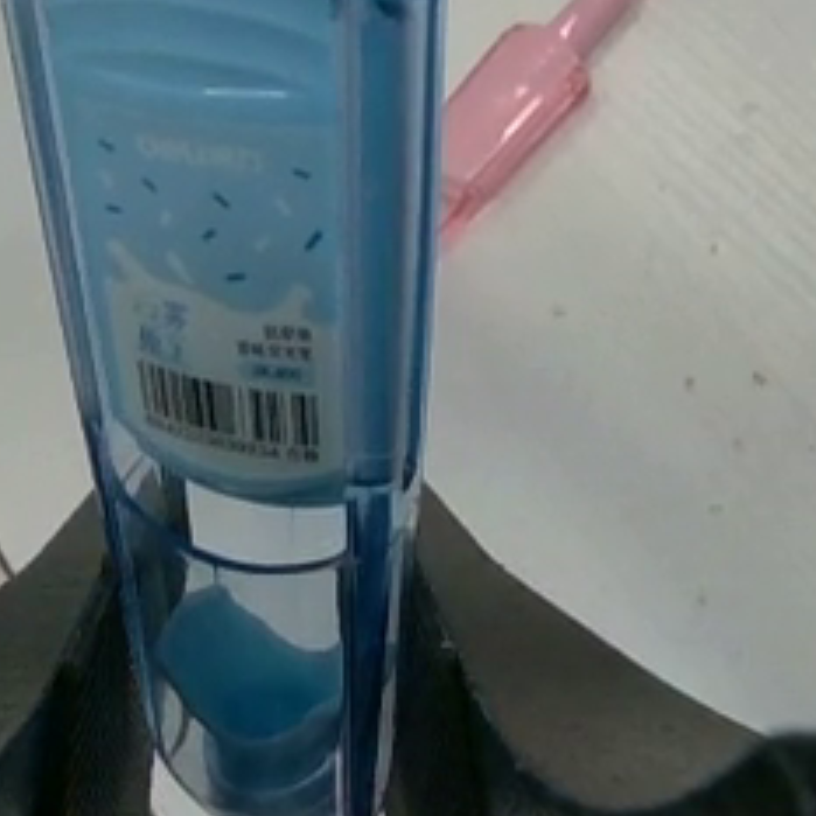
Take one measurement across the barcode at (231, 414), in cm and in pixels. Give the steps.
Physical size ≈ 1.2 cm
Edge pixels: (146, 398), (321, 432)
Apparent size = √((321 - 146)² + (432 - 398)²) = 178 px
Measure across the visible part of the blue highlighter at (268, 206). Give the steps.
Physical size ≈ 2.5 cm
Edge pixels: (43, 206), (436, 206)
Apparent size = 436 - 43 = 393 px
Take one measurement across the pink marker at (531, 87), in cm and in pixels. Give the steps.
Physical size ≈ 2.6 cm
Edge pixels: (489, 49), (564, 117)
Apparent size = √((564 - 489)² + (117 - 49)²) = 101 px
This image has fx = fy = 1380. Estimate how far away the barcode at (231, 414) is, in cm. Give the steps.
Distance from the camera = focal length × physical size / apparent size = 1380 × 1.2 / 178 = 9.3 cm
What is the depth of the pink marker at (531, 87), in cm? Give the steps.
Distance from the camera = focal length × physical size / apparent size = 1380 × 2.6 / 101 = 35.5 cm
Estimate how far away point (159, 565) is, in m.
0.106
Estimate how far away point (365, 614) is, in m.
0.107
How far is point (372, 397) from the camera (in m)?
0.093
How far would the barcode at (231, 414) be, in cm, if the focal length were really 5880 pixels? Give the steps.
Distance from the camera = focal length × physical size / apparent size = 5880 × 1.2 / 178 = 39.6 cm
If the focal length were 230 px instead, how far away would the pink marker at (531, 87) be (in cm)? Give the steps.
Distance from the camera = focal length × physical size / apparent size = 230 × 2.6 / 101 = 5.9 cm
